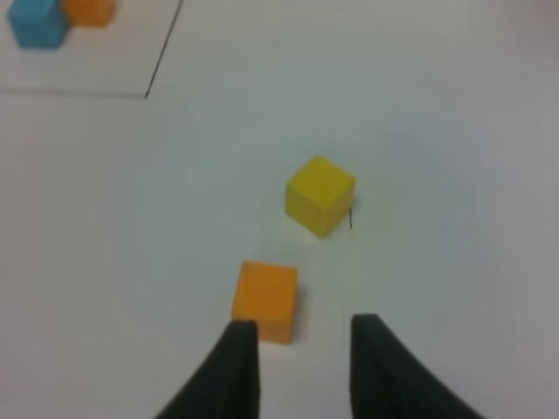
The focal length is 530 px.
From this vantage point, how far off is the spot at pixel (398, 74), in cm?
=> Roughly 55.8 centimetres from the viewpoint.
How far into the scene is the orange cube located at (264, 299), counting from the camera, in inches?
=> The orange cube located at (264, 299) sits about 14.1 inches away.
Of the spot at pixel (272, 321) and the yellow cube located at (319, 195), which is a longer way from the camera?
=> the yellow cube located at (319, 195)
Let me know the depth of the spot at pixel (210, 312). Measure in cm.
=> Depth: 39.4 centimetres.
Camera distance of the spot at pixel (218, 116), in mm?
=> I'd estimate 515 millimetres.
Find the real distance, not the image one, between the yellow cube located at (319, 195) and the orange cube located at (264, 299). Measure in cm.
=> Straight line: 9.7 centimetres.
